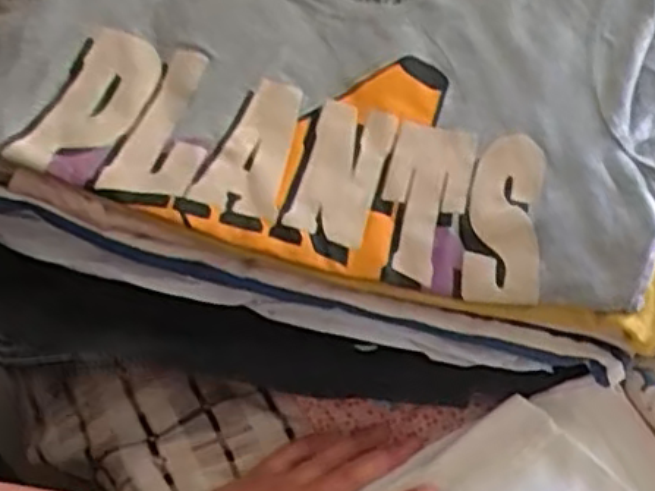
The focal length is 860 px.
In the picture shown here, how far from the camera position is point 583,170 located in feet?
1.554

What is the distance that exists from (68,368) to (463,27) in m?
0.327

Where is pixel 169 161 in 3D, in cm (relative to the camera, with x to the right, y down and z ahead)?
(-8.2, -4.3, 48.8)

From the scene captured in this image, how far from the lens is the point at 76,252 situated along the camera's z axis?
1.634 ft

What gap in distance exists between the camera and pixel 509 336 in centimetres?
47.5

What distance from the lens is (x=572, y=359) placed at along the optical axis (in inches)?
18.42

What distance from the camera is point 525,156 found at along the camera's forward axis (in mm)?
492

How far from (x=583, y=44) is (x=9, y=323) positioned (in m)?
0.385

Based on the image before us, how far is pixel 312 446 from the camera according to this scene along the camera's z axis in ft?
1.755

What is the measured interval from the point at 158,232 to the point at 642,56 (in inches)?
12.08

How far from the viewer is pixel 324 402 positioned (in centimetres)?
54.0

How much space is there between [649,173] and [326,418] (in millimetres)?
246

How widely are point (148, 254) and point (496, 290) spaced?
0.623 feet

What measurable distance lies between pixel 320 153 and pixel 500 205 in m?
0.108

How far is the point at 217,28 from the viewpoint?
0.566 metres

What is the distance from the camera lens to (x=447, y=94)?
0.519 m

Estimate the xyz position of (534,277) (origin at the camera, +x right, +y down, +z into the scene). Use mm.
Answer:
(111, 17, 453)

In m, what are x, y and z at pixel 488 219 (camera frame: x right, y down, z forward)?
(0.090, -0.015, 0.477)
